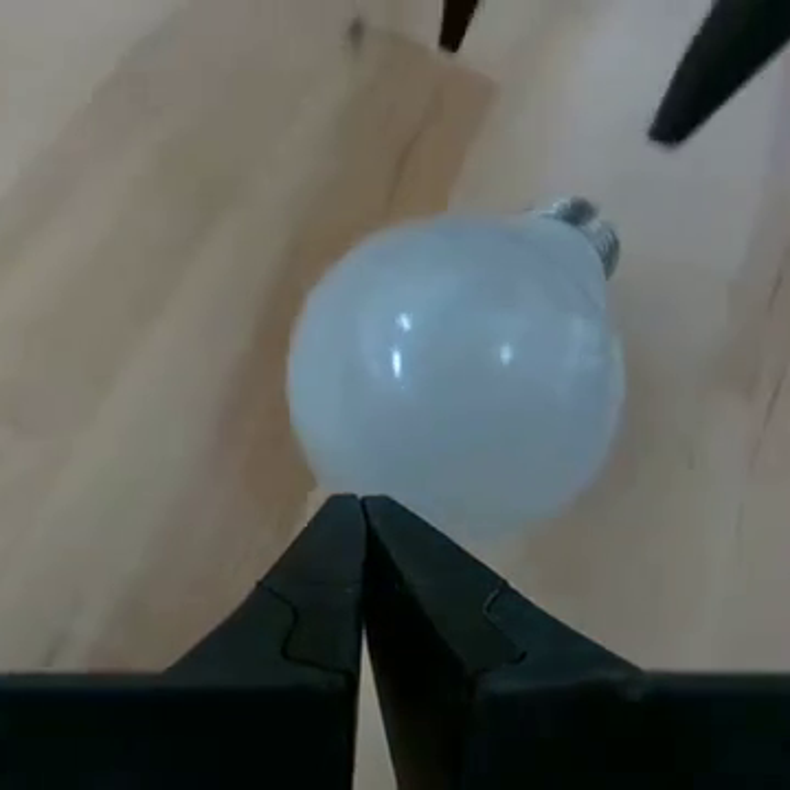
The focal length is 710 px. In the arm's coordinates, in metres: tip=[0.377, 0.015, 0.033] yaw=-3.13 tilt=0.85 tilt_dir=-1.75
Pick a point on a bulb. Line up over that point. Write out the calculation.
Bulb: pixel (457, 376)
Where the gripper would land: (312, 577)
Gap right in the image ≈ 0.014 m
Gap up in the image ≈ 0.022 m
Image right, in the arm's axes = (cos(yaw), sin(yaw)) = (cos(-3.13), sin(-3.13)) = (-1.000, -0.012)
Image up, in the arm's axes = (-sin(yaw), cos(yaw)) = (0.012, -1.000)
Move = gap right × image right + gap up × image up = 0.014 × (-1.000, -0.012) + 0.022 × (0.012, -1.000) = (-0.014, -0.022) m
Target = tip + move = (0.377, 0.015) + (-0.014, -0.022) = (0.363, -0.007) m
Length of the move = √((-0.014)² + (-0.022)²) = 0.026 m
Already lined up (within 0.02 m)? 0.026 ≥ 0.02, so no
